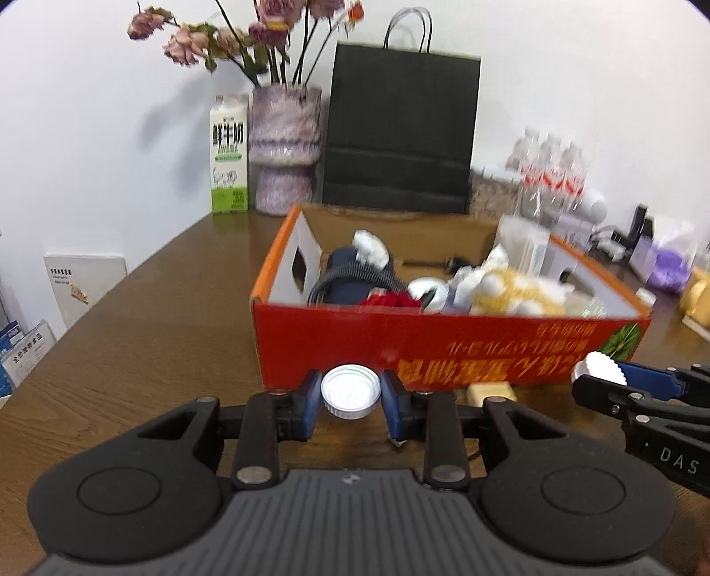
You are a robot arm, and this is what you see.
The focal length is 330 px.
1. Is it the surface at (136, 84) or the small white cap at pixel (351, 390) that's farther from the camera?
The surface at (136, 84)
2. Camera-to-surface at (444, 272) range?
Approximately 41.6 cm
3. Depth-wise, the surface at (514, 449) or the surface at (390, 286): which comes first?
The surface at (514, 449)
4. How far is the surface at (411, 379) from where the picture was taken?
Approximately 21.7 cm
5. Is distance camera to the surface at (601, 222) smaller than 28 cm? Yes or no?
No
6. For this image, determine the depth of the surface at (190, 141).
Approximately 63.4 cm
